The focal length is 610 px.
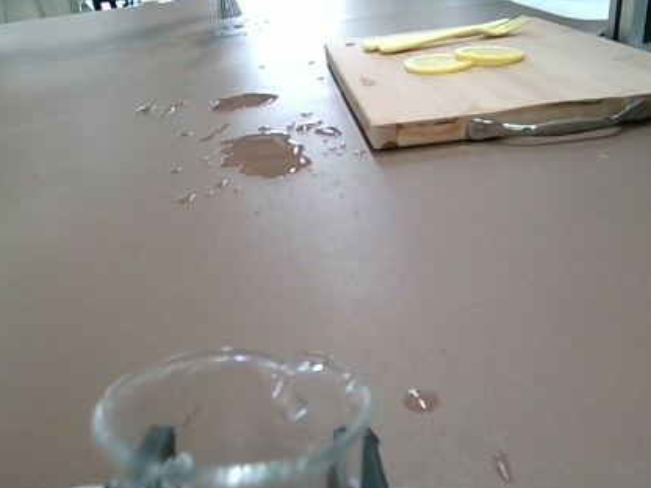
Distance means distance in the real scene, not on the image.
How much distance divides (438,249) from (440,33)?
15.95 inches

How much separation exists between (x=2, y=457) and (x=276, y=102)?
1.343ft

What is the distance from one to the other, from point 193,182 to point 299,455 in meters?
0.25

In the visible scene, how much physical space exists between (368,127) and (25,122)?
1.196ft

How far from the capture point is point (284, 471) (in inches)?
4.72

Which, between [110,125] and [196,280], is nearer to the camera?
[196,280]

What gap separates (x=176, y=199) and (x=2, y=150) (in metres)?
0.23

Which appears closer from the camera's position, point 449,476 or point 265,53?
point 449,476

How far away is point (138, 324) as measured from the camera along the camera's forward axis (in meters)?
0.24

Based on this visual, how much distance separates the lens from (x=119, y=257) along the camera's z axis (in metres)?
0.30

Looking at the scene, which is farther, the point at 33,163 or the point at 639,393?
the point at 33,163

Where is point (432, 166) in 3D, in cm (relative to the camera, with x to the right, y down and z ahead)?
(6.3, -4.6, 36.2)

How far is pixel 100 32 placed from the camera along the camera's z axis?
3.820 feet

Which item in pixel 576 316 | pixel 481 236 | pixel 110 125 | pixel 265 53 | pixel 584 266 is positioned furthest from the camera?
pixel 265 53

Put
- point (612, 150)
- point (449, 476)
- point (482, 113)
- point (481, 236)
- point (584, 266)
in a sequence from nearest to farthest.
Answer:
point (449, 476) < point (584, 266) < point (481, 236) < point (612, 150) < point (482, 113)

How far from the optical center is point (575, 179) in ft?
1.08

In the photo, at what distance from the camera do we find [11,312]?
0.854 feet

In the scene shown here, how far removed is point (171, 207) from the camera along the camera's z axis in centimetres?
34.8

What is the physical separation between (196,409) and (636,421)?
12.7 cm

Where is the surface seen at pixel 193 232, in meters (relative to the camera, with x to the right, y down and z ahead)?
(-0.069, -0.006, 0.315)

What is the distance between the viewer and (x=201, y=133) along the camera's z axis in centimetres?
47.4

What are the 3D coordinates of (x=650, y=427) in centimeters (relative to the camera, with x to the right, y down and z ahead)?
(9.1, 5.1, 17.3)

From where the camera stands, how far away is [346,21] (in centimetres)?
93.2
